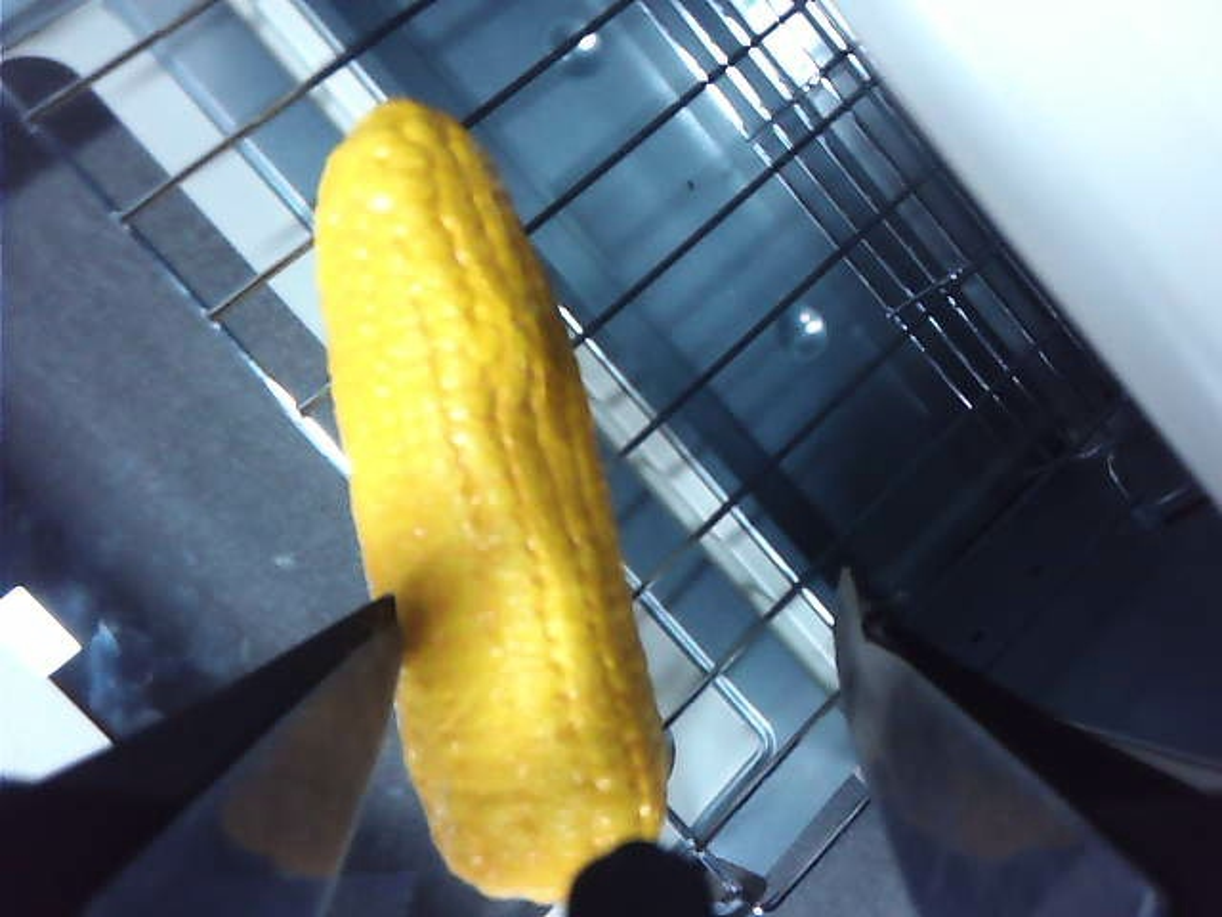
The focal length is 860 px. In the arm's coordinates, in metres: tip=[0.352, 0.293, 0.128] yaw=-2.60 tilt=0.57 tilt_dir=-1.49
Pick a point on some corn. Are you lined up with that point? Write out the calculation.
Corn: at (485, 575)
Going straight down, the gripper lands at: (510, 597)
Offset right in the image ~ -0.023 m
Offset up in the image ~ 0.007 m
Image right, in the arm's axes = (cos(yaw), sin(yaw)) = (cos(-2.60), sin(-2.60)) = (-0.857, -0.516)
Image up, in the arm's axes = (-sin(yaw), cos(yaw)) = (0.516, -0.857)
Move = offset right * image right + offset up * image up = -0.023 * (-0.857, -0.516) + 0.007 * (0.516, -0.857) = (0.023, 0.006) m
New position = tip + move = (0.352, 0.293) + (0.023, 0.006) = (0.375, 0.299) m
Distance to move = sqrt(0.023**2 + 0.006**2) = 0.024 m
Lined up (within 0.02 m)? 0.024 >= 0.02, so no
